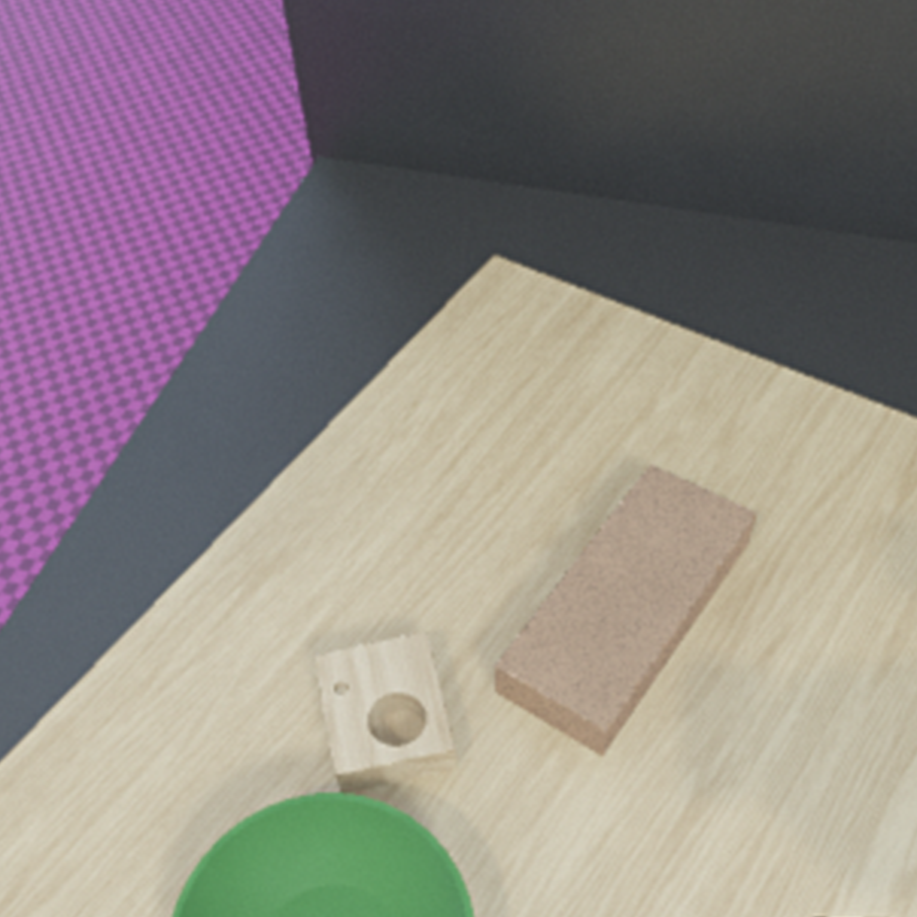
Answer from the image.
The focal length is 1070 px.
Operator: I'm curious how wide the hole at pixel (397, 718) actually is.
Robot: 2.6 cm
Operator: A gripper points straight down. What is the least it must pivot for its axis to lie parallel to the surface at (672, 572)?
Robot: 90 degrees
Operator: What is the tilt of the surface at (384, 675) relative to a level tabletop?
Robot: 1 degree
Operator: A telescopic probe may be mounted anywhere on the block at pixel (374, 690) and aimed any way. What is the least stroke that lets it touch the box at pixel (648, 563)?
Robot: 2.5 cm
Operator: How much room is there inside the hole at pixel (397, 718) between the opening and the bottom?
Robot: 1.8 cm
